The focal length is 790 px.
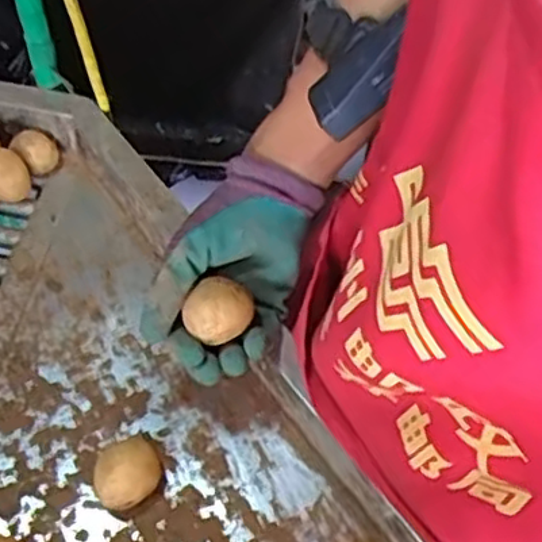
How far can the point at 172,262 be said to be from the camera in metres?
0.47

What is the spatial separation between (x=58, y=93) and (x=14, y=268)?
5.85 inches

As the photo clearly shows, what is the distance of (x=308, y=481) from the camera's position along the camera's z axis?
0.54 metres

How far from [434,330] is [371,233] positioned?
0.08 meters

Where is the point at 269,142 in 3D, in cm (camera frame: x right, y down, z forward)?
(-0.1, -7.9, 49.0)

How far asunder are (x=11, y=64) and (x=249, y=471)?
58.2cm

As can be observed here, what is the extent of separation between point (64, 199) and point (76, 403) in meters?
0.18

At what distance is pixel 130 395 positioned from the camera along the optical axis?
1.840ft

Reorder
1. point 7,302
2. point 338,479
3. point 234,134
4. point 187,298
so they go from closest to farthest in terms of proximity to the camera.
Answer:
point 187,298 → point 338,479 → point 7,302 → point 234,134

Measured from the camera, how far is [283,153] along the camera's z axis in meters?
0.49

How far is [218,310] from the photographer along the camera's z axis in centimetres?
47.2

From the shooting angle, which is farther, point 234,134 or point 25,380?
point 234,134

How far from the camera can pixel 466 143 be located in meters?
0.26

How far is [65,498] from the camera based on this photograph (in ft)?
1.72

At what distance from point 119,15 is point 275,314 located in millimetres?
485

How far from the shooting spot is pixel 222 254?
19.10 inches

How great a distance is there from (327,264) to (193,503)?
0.18 metres

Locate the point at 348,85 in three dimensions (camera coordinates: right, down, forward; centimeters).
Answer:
(3.9, -9.6, 41.9)

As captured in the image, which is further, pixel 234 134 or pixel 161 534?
pixel 234 134

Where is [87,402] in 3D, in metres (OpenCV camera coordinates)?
(-0.132, 0.095, 0.558)

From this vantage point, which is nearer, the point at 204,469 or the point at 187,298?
the point at 187,298

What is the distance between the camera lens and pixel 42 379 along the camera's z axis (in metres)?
0.56

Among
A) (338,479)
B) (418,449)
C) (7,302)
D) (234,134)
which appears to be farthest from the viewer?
(234,134)
